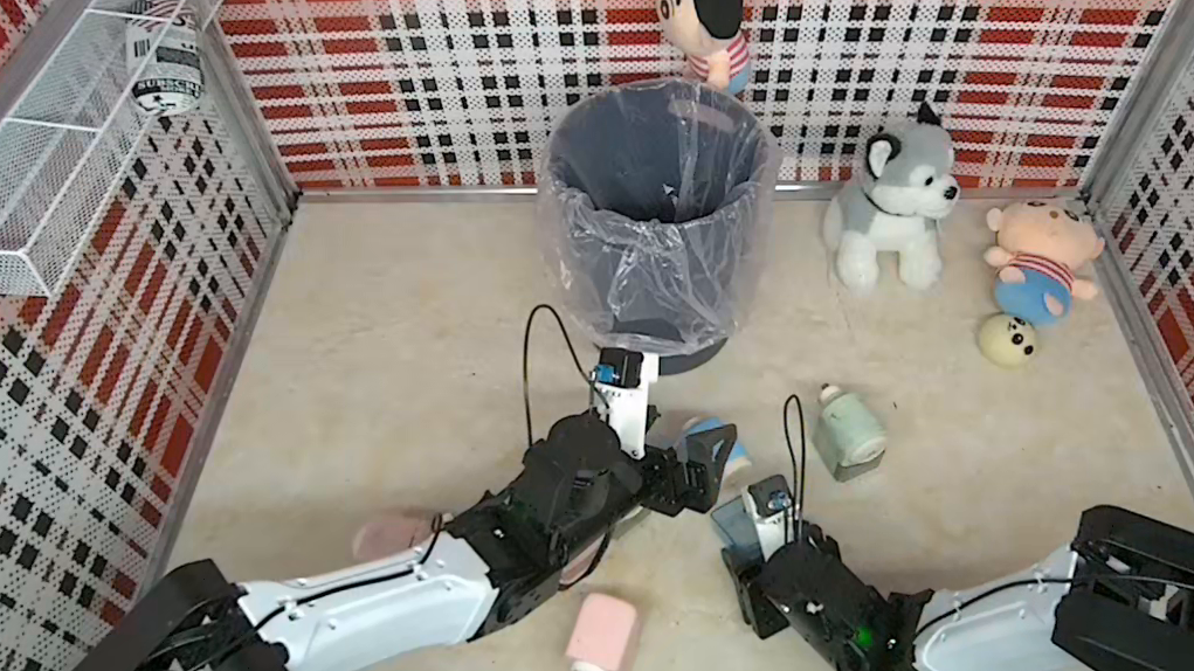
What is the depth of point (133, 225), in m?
0.939
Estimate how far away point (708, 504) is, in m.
0.740
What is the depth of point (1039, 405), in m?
1.027
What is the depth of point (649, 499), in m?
0.750
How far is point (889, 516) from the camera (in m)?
0.928
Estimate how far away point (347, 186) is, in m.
1.286
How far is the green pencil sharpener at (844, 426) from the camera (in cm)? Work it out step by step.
Edge pixels: (823, 383), (866, 469)
Physical size ≈ 10.1 cm
Size in pixels = √((866 − 823)² + (469 − 383)²) = 96 px
Focal length ≈ 860 px
Distance from the camera = focal length × physical size ÷ size in pixels = 860 × 10.1 ÷ 96 = 90.5 cm
